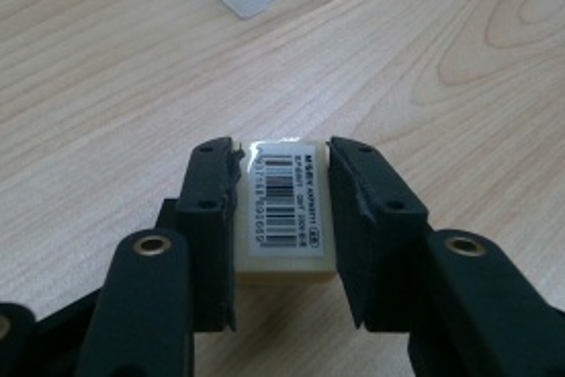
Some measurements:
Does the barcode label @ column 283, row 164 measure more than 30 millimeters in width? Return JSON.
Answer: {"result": false}
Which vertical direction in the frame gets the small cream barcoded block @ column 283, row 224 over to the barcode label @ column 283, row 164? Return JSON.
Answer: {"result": "up"}
